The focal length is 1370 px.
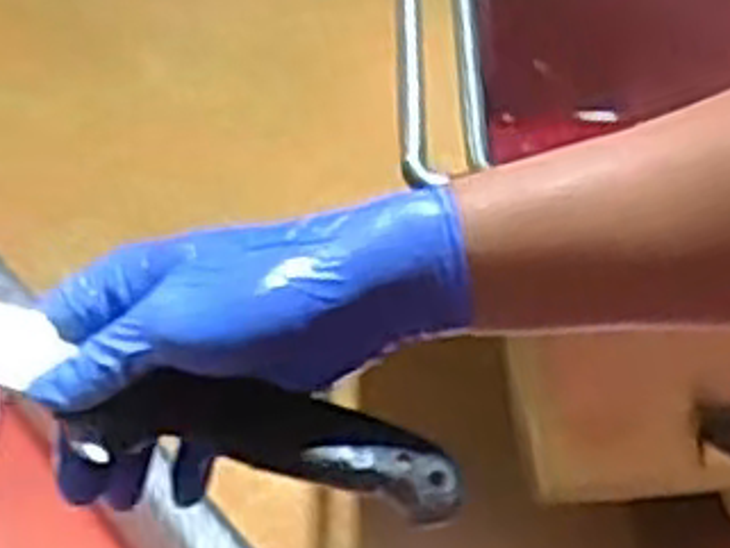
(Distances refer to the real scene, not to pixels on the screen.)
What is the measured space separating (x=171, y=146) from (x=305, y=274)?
166.7 centimetres

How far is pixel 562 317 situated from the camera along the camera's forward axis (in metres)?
0.48

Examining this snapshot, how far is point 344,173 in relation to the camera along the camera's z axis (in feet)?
7.05

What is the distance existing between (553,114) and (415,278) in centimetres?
142.0

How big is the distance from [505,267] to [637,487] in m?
1.02

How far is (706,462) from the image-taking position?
1404 mm

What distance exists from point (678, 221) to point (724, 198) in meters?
0.02

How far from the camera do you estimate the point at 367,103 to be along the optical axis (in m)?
2.15

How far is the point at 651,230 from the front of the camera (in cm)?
45.9

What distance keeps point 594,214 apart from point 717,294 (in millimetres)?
51

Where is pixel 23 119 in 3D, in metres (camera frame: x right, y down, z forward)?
(-0.511, -0.231, 2.096)

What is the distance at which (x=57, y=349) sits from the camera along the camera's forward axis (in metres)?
0.50

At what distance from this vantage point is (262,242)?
1.527ft

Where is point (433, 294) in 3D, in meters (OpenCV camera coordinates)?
(0.024, 0.007, 0.470)

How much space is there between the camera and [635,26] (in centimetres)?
177.8

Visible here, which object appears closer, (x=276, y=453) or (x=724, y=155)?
(x=724, y=155)

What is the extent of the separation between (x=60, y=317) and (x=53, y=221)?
1.57 metres

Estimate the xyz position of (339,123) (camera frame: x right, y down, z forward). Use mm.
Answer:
(-38, -233, 2149)

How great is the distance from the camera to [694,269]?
460mm
